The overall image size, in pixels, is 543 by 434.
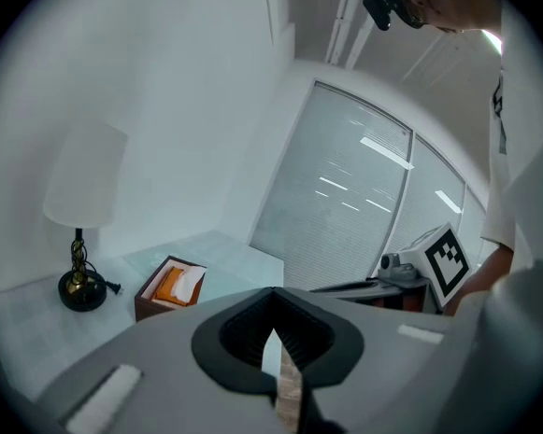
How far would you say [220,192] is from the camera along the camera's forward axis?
974mm

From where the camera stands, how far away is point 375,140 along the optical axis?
40.22 inches

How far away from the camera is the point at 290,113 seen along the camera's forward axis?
108.2cm

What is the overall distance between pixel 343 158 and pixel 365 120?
50.1 centimetres

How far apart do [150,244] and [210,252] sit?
30.6 cm

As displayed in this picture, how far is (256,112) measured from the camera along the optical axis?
0.983 m

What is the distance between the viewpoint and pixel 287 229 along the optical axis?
1.105 metres

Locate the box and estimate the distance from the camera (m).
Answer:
(170, 290), 0.260 m

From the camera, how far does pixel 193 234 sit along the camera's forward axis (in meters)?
0.824

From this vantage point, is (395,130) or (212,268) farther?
(395,130)

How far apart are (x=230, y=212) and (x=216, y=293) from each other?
73.7cm

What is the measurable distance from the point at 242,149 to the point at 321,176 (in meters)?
0.660

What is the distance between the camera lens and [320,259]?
42.87 inches

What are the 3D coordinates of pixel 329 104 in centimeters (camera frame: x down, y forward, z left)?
(-106.2, 105.7, -53.0)

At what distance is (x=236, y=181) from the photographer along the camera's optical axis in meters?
1.096

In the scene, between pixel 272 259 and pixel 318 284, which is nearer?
pixel 272 259

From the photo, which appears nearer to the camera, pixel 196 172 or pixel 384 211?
pixel 196 172

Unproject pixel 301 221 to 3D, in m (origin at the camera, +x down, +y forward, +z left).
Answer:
(0.036, 1.096, -0.236)
